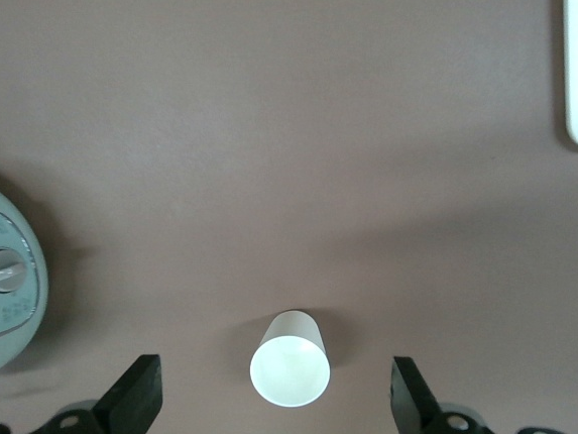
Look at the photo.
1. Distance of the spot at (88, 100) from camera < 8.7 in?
no
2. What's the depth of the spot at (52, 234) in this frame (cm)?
around 44.9 cm
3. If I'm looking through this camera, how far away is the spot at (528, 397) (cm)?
around 45.0 cm
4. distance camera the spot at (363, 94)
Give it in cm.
around 40.1 cm
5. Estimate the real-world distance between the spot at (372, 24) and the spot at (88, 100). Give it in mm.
around 304 mm
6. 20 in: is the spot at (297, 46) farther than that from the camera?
no
